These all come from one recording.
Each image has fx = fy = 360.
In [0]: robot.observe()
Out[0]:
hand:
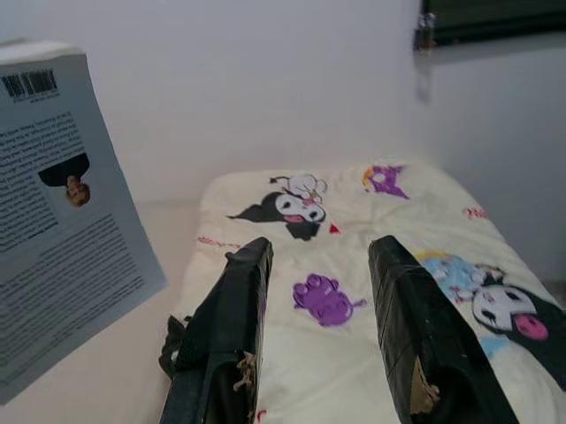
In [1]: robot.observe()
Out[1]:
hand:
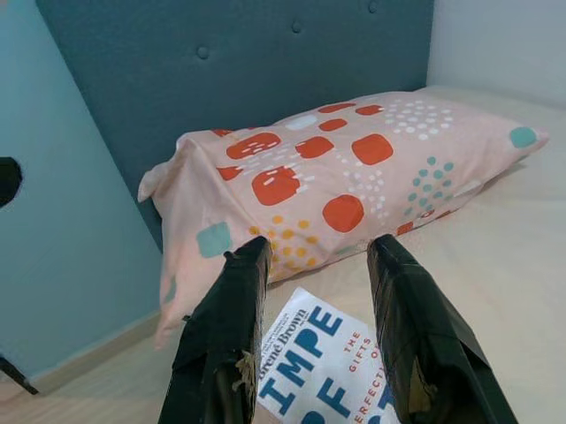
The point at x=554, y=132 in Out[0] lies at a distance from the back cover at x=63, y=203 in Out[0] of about 41.0 inches.
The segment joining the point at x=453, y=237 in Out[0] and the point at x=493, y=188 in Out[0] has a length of 14.3 inches.
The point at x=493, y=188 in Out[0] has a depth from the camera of 37.0 inches.
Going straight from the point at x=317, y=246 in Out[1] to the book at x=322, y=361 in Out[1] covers 6.1 inches.
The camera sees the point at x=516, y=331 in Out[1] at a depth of 16.6 inches.
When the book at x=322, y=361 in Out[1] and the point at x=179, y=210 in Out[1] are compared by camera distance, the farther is the point at x=179, y=210 in Out[1].
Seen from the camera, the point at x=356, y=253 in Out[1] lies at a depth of 22.5 inches.
